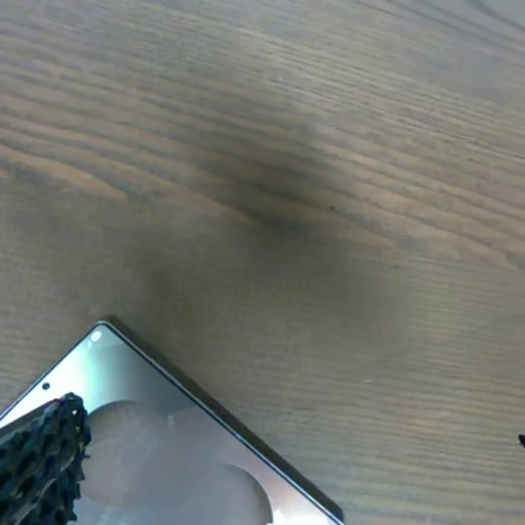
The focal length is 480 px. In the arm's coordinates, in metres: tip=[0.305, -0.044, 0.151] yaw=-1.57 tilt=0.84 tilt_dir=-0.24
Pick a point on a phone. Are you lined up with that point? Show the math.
Phone: at (180, 467)
Going straight down, the gripper lands at: (235, 434)
Gap right in the picture ≈ -0.024 m
Gap up in the picture ≈ -0.015 m
Picture right, in the arm's axes = (cos(yaw), sin(yaw)) = (cos(-1.57), sin(-1.57)) = (0.001, -1.000)
Picture up, in the arm's axes = (-sin(yaw), cos(yaw)) = (1.000, 0.001)
Move = gap right * picture right + gap up * picture up = -0.024 * (0.001, -1.000) + (-0.015) * (1.000, 0.001) = (-0.015, 0.024) m
New position = tip + move = (0.305, -0.044) + (-0.015, 0.024) = (0.290, -0.020) m
Distance to move = sqrt((-0.015)^2 + 0.024^2) = 0.028 m
Lined up (within 0.02 m)? 0.028 >= 0.02, so no
